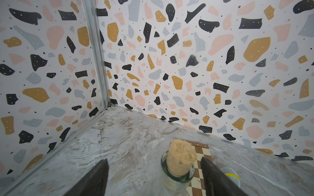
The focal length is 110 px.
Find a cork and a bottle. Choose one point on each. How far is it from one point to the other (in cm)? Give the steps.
Cork: at (181, 152), depth ≈ 8.6 cm
Bottle: at (176, 176), depth ≈ 8.8 cm
Gap in the image plane ≈ 1.9 cm
Depth gap = 8.8 - 8.6 = 0.2 cm
Total distance = sqrt(gap in the image plane^2 + depth gap^2) = sqrt(1.9^2 + 0.2^2) = 1.9 cm
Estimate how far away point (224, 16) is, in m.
0.319
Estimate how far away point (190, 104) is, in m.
0.473
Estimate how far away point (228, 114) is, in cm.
43.9
